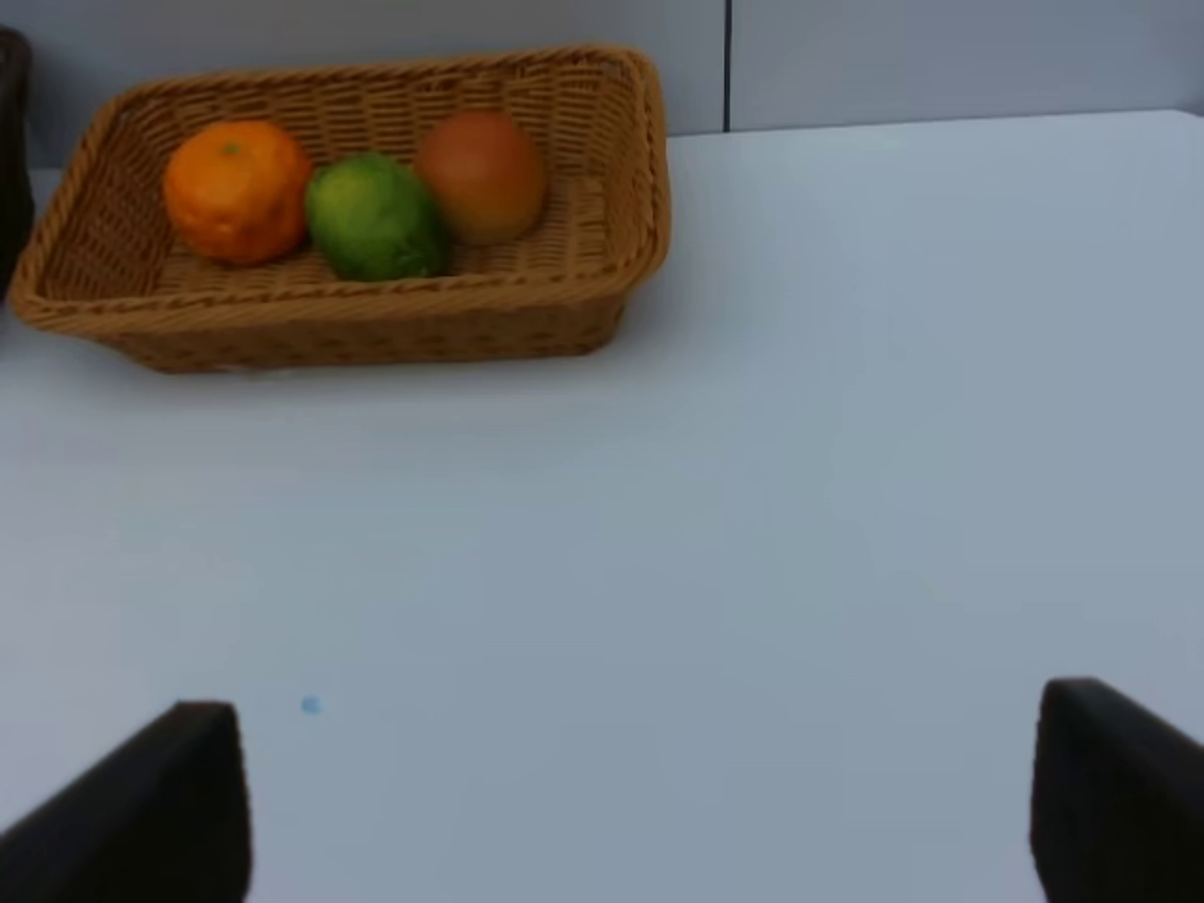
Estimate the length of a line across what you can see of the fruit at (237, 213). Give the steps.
Actual span ≈ 7.2 cm
Edge pixels: (237, 121), (237, 264)
Apparent span = 264 - 121 = 143 px
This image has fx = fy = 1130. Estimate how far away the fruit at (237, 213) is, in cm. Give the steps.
Depth = focal length × actual span / apparent span = 1130 × 7.2 / 143 = 56.9 cm
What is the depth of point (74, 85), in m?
0.646
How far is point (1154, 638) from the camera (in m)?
0.418
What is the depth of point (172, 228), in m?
0.618
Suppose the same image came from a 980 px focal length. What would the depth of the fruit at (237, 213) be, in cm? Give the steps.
Depth = focal length × actual span / apparent span = 980 × 7.2 / 143 = 49.3 cm
